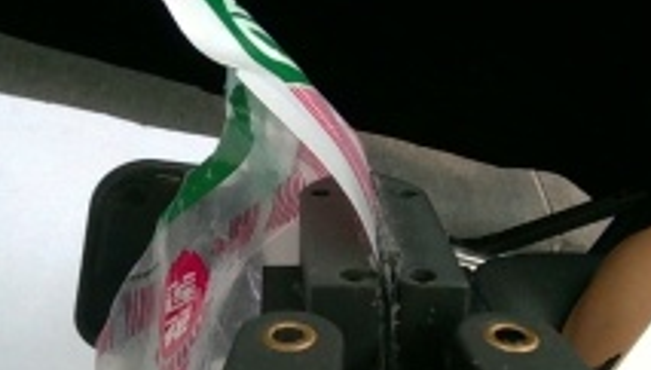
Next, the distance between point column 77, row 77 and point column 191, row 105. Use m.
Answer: The real-world distance between point column 77, row 77 and point column 191, row 105 is approximately 0.26 m.
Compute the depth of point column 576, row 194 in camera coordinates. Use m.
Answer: From where the picture was taken, point column 576, row 194 is about 1.81 m away.
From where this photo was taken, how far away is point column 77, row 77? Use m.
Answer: Point column 77, row 77 has a depth from the camera of 1.49 m.
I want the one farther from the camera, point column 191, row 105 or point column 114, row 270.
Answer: Depth comparison of point column 191, row 105 and point column 114, row 270: the farther is point column 191, row 105.
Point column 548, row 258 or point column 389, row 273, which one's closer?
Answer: Looking at point column 389, row 273 and point column 548, row 258, what sits nearer the lens is point column 389, row 273.
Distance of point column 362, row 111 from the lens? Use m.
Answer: Measured from the camera, point column 362, row 111 is 1.54 m away.
